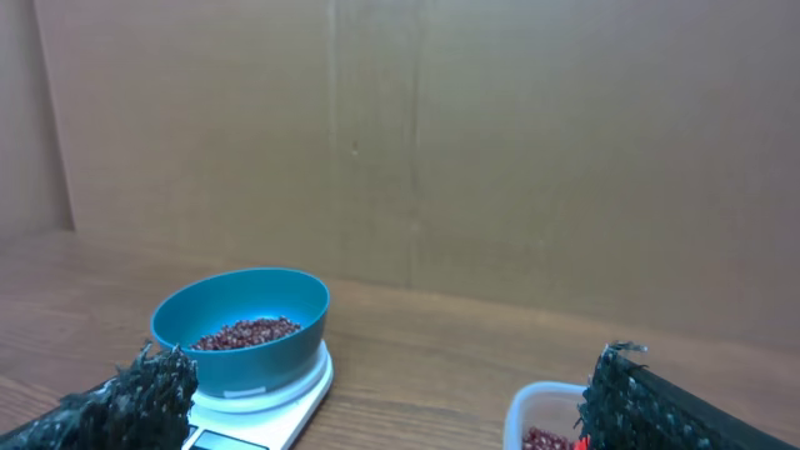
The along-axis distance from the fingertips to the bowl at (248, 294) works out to thirteen inches.
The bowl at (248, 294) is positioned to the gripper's left.
